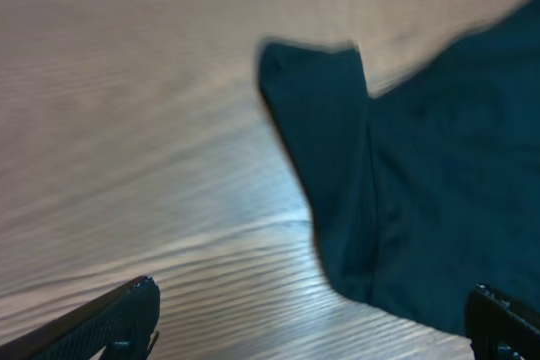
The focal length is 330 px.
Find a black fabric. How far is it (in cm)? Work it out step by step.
Position in the image: (466, 171)
Edges: (447, 49), (447, 330)
Size in pixels = 330 - 49 = 281 px
Physical size: about 22.7 cm
Depth = focal length * physical size / size in pixels = 330 * 22.7 / 281 = 26.7 cm
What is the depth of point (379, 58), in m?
0.27
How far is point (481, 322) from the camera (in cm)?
8.7
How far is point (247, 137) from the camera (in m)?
0.24
